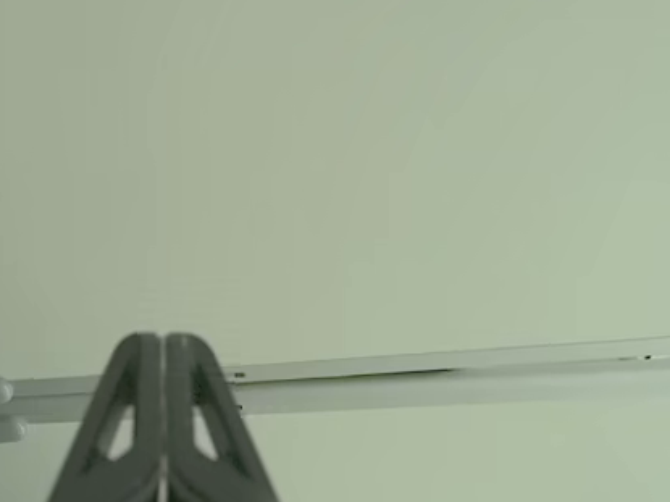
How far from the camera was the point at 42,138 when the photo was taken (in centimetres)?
66.4

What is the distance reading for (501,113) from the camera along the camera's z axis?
0.719 metres

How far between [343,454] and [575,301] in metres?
0.306

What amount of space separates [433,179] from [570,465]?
0.448m

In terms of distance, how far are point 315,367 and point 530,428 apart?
0.262 m

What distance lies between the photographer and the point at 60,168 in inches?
26.94

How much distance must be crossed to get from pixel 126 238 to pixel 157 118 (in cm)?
12.9

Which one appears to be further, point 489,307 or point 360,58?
point 489,307

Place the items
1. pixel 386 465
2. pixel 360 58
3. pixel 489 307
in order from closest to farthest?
1. pixel 360 58
2. pixel 489 307
3. pixel 386 465

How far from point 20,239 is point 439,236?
397 mm

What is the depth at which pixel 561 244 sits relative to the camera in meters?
0.814

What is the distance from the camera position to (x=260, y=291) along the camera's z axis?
802 millimetres

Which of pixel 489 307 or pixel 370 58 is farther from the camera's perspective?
pixel 489 307

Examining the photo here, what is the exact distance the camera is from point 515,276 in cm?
83.3

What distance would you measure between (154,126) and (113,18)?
9.9cm

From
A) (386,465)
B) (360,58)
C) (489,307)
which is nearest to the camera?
(360,58)

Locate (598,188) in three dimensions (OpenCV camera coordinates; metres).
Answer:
(0.225, -0.053, 0.778)

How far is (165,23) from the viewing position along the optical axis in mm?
624

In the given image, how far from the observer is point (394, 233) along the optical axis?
2.565 feet

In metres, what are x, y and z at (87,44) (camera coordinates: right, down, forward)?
(-0.194, -0.167, 0.623)

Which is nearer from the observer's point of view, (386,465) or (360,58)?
(360,58)

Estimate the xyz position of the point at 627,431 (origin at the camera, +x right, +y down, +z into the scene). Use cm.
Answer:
(32.2, 20.6, 97.8)

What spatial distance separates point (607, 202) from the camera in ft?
2.587
